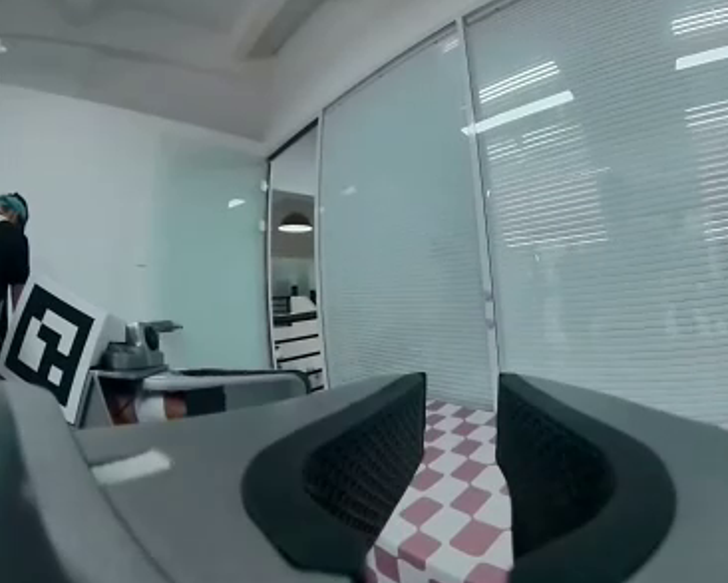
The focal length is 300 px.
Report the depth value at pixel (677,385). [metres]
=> approximately 0.581 metres
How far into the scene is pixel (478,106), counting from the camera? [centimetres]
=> approximately 104.4 centimetres
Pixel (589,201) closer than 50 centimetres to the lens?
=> no
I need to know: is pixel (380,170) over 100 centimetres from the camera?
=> yes
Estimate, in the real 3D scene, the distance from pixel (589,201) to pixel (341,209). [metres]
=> approximately 1.428 metres
